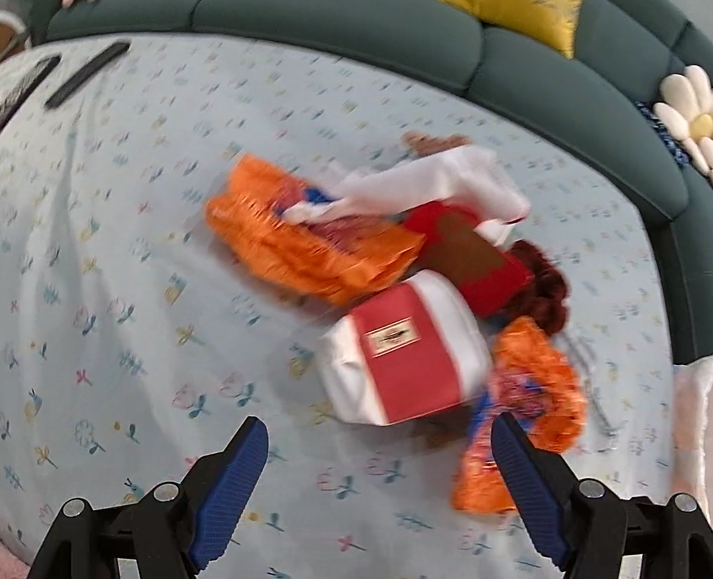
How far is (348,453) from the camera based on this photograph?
0.646 feet

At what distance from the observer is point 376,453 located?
200mm

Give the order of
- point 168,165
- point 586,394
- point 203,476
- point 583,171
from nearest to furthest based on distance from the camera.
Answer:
point 203,476 < point 586,394 < point 168,165 < point 583,171

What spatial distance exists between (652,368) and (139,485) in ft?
1.519

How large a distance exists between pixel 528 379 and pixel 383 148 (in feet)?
0.808

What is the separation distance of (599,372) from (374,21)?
0.812 metres

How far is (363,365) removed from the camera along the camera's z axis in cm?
19.2

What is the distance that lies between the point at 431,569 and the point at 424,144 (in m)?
0.316

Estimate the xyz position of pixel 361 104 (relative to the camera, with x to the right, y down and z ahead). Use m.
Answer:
(0.003, -0.206, 0.361)

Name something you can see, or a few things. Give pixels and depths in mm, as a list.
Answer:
- red carton (472,258): 240 mm
- red-and-white packet (405,354): 202 mm
- orange snack bag (312,240): 242 mm
- crumpled orange wrapper (536,386): 194 mm

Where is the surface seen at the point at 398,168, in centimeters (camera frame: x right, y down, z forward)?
(2.6, -7.9, 22.3)

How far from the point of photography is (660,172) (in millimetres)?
677

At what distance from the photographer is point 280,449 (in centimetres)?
19.0

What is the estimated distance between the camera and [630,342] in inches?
11.30

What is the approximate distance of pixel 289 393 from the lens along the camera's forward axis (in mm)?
207

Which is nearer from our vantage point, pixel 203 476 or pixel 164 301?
pixel 203 476

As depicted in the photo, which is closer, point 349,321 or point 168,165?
point 349,321

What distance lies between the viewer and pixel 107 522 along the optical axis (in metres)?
0.061
